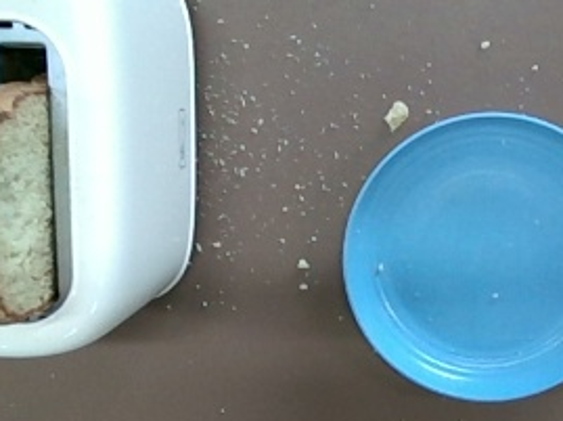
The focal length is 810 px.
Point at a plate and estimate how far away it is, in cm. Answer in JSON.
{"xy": [490, 239], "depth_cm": 55.8}
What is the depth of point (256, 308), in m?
0.577
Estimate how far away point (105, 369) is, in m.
0.587
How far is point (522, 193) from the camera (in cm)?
55.1
